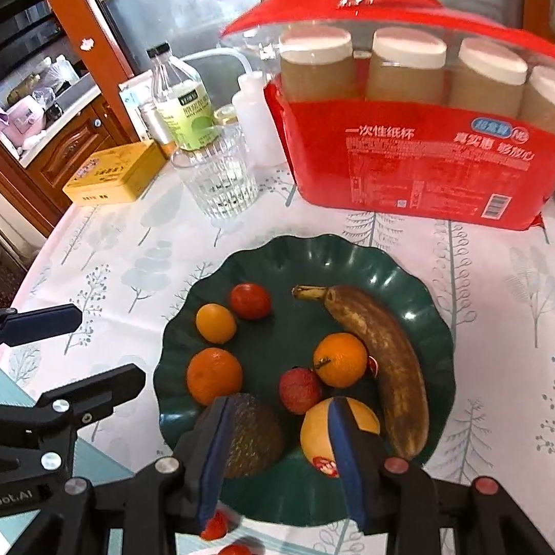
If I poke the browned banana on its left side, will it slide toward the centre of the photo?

No

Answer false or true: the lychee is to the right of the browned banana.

False

